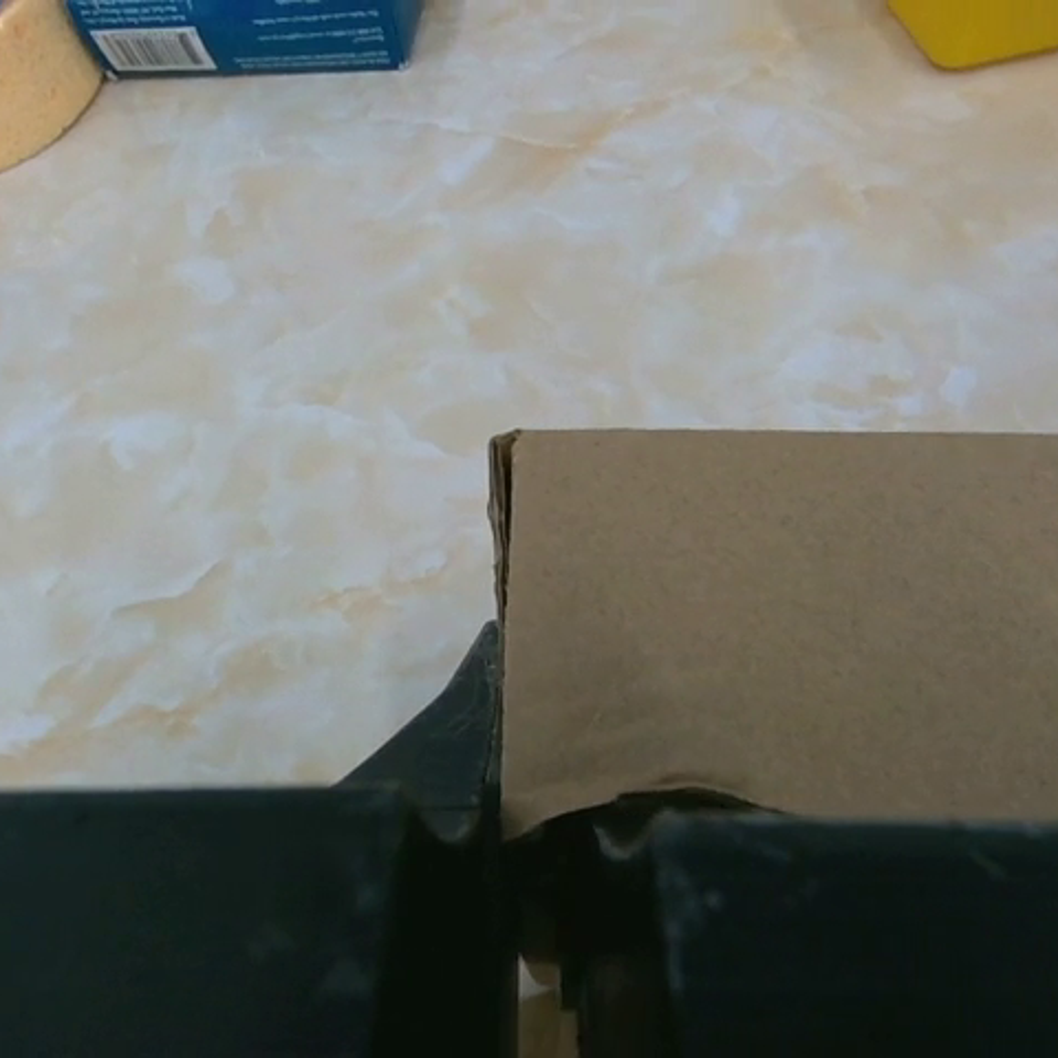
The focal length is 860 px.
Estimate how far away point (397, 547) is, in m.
0.201
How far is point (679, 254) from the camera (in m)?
0.239
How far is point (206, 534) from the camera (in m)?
0.208
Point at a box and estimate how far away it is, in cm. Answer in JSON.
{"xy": [142, 38], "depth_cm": 29.3}
